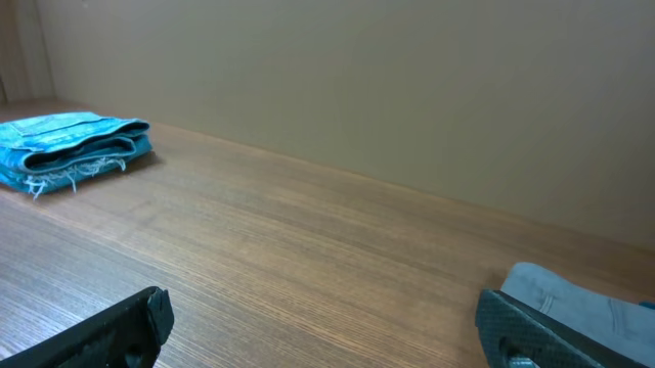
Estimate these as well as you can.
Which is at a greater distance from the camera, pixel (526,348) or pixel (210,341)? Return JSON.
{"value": "pixel (210,341)"}

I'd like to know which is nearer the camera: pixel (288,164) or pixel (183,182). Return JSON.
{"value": "pixel (183,182)"}

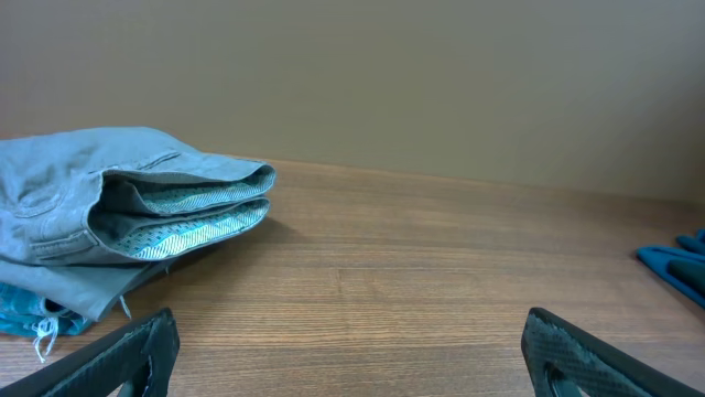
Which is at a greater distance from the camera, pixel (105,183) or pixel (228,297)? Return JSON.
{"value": "pixel (228,297)"}

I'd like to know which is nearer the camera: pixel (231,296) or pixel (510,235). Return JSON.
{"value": "pixel (231,296)"}

